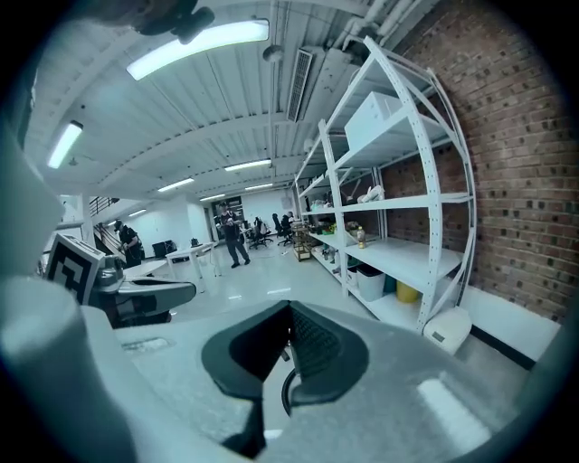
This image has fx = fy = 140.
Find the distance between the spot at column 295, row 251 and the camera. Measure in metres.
3.2
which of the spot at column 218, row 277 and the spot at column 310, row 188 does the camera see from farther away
spot at column 218, row 277
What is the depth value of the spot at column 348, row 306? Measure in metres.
1.3
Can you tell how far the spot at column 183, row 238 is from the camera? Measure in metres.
4.5
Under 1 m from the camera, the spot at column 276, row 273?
no
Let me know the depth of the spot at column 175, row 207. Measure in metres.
4.4
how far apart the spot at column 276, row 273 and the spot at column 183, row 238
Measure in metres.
4.5
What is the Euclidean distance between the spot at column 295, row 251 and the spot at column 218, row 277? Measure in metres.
1.8
